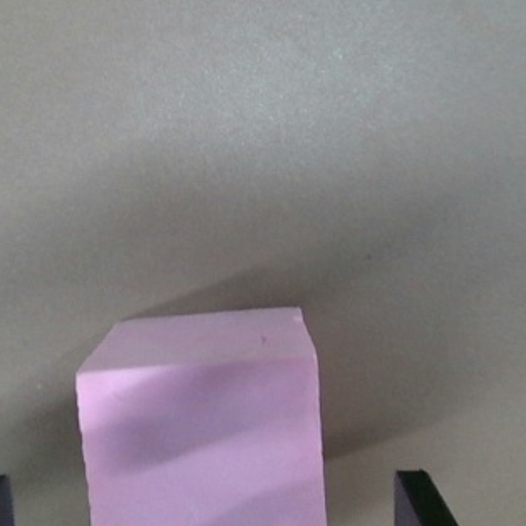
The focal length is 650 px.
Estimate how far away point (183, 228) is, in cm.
22.3
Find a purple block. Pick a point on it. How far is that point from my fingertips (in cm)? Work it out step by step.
Where the fingertips would meet: at (206, 481), depth: about 16.4 cm
Purple block: at (201, 434), depth: about 17.6 cm
Ahead = object depth - fingertip depth = 17.6 - 16.4 = 1.2 cm
Right of the fingertips: about -0.2 cm
Down from the fingertips: about -0.8 cm
Straight-line distance = sqrt(ahead^2 + right^2 + down^2) = sqrt(1.2^2 + (-0.2)^2 + (-0.8)^2) = 1.5 cm
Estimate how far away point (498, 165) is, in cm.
21.9
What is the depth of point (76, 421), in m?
0.23
